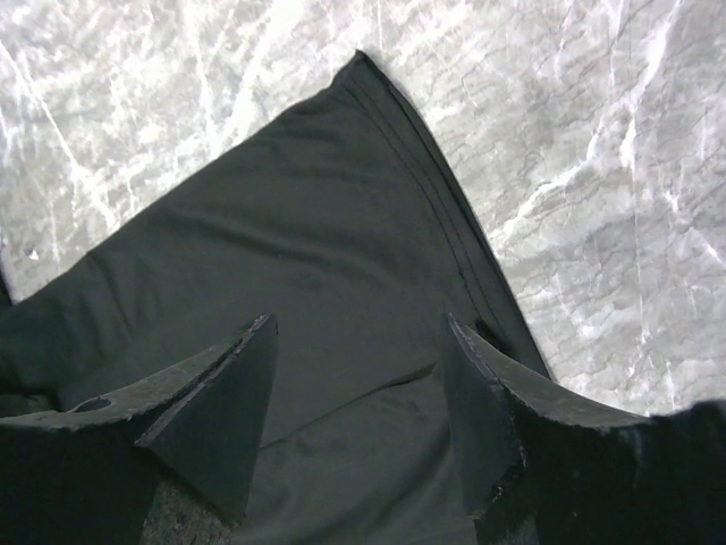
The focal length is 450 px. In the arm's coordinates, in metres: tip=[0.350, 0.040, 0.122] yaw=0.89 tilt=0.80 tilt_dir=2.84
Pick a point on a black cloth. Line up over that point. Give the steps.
Black cloth: pixel (334, 224)
Where the gripper would land: (434, 276)
Error right in the picture: about -0.062 m
Error up in the picture: about 0.029 m
Picture right, in the arm's axes = (cos(yaw), sin(yaw)) = (cos(0.89), sin(0.89)) = (0.629, 0.777)
Picture up, in the arm's axes = (-sin(yaw), cos(yaw)) = (-0.777, 0.629)
Move = error right * picture right + error up * picture up = -0.062 * (0.629, 0.777) + 0.029 * (-0.777, 0.629) = (-0.062, -0.030) m
New position = tip + move = (0.350, 0.040) + (-0.062, -0.030) = (0.288, 0.010) m
Distance to move = sqrt((-0.062)^2 + (-0.030)^2) = 0.069 m
Lined up already (within 0.02 m)? 0.069 >= 0.02, so no
